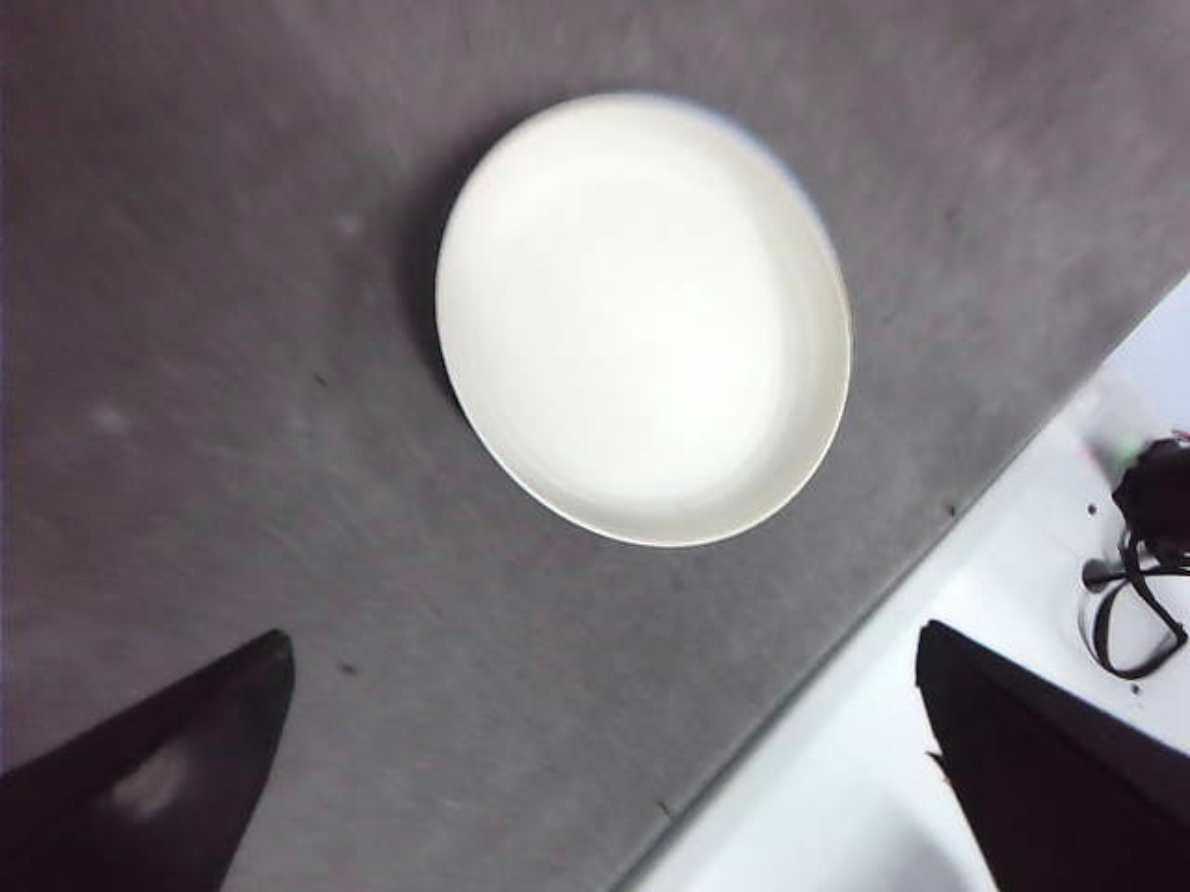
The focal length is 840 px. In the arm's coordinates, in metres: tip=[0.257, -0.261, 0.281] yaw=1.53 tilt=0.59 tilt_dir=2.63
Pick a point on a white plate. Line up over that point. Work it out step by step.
White plate: at (646, 320)
Going straight down, the gripper lands at: (442, 605)
Error right in the picture ≈ 0.090 m
Error up in the picture ≈ 0.131 m
Picture right, in the arm's axes = (cos(yaw), sin(yaw)) = (cos(1.53), sin(1.53)) = (0.041, 0.999)
Picture up, in the arm's axes = (-sin(yaw), cos(yaw)) = (-0.999, 0.041)
Move = error right * picture right + error up * picture up = 0.090 * (0.041, 0.999) + 0.131 * (-0.999, 0.041) = (-0.127, 0.095) m
Target = tip + move = (0.257, -0.261) + (-0.127, 0.095) = (0.130, -0.166) m
Length of the move = sqrt((-0.127)^2 + 0.095^2) = 0.159 m
Lined up before the move (within 0.02 m)? 0.159 >= 0.02, so no
